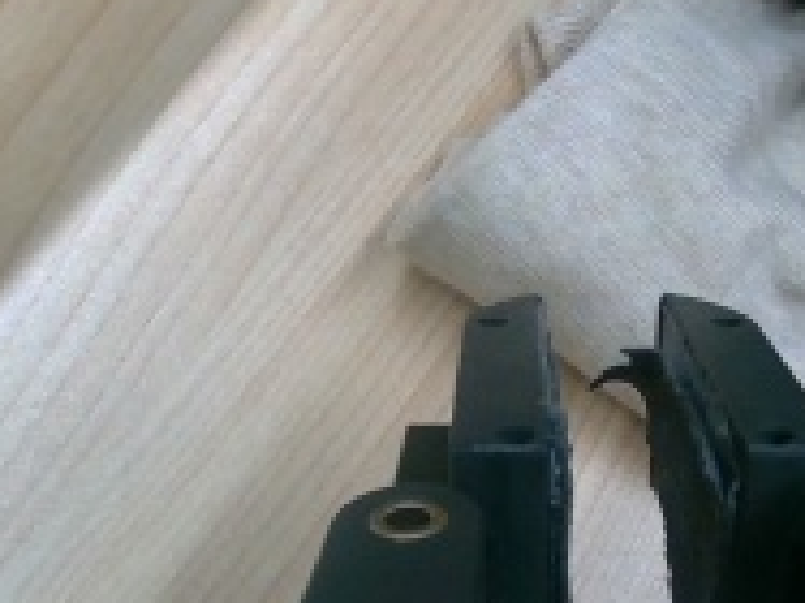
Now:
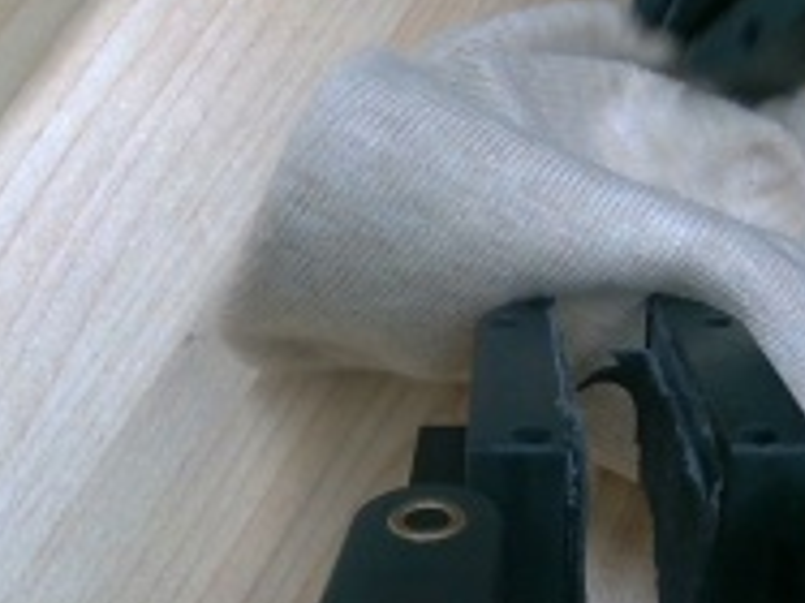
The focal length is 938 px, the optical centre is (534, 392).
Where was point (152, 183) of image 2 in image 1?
[341, 110]
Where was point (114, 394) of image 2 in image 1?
[303, 280]
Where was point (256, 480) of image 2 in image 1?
[418, 365]
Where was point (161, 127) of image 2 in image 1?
[350, 65]
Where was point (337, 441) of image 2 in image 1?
hidden
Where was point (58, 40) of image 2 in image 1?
out of view
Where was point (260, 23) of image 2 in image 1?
out of view
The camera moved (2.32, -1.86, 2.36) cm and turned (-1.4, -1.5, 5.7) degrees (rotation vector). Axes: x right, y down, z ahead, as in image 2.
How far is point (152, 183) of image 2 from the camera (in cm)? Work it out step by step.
Match in image 1: (341, 110)
Lens distortion: small
With the camera's turn undone = (341, 110) rotated by (1.4, 1.5, -5.7) degrees = (337, 106)
Shift in x = 337 - 152 = 185 px
Pixels from centre = 337 - 534 = -197 px
Depth = (focal length * move right - pixels from centre * move ahead) / shift = (938 * 2.32 - (-197) * 2.36) / 185 = (2176.16 - (-464.92)) / 185 = 2641.08 / 185 = 14.3 cm
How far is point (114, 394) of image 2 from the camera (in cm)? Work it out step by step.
Match in image 1: (303, 280)
Lens distortion: small
With the camera's turn undone = (303, 280) rotated by (1.4, 1.5, -5.7) degrees = (317, 280)
Shift in x = 317 - 114 = 203 px
Pixels from centre = 317 - 534 = -217 px
Depth = (focal length * move right - pixels from centre * move ahead) / shift = (938 * 2.32 - (-217) * 2.36) / 203 = (2176.16 - (-512.12)) / 203 = 2688.28 / 203 = 13.2 cm
